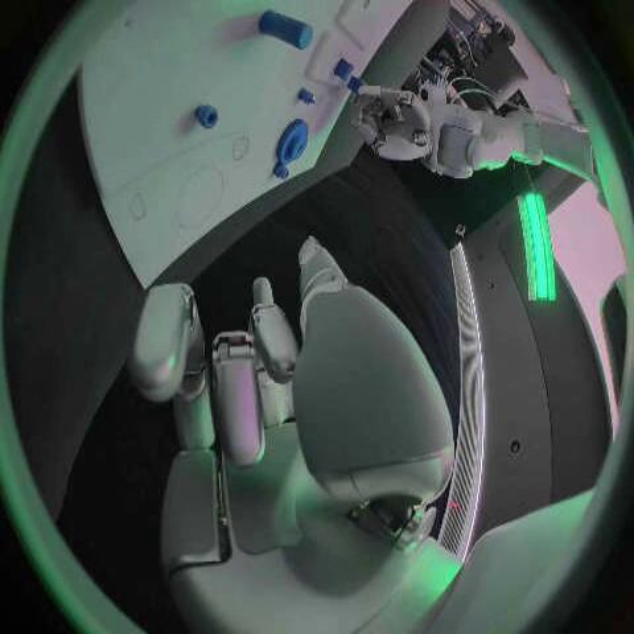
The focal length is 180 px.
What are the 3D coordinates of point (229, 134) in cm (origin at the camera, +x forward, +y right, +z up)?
(14.1, -8.9, 15.7)

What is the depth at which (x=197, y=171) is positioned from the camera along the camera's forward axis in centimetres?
13.9

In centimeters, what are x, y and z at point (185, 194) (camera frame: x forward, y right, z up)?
(14.4, -13.5, 10.3)

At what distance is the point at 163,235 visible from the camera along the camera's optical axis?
0.483ft

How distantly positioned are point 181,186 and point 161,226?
39 millimetres

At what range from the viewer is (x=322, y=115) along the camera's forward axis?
26.0 centimetres

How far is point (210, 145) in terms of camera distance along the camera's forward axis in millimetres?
132

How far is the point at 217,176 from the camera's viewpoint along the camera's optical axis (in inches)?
6.68

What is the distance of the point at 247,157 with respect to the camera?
0.194 m

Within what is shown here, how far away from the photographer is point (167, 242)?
0.517 ft

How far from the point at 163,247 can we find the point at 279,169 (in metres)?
0.206

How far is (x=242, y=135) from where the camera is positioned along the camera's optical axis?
0.158 m

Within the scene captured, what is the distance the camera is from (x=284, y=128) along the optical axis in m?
0.208

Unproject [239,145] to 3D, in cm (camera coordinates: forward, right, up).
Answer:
(16.7, -8.7, 16.4)
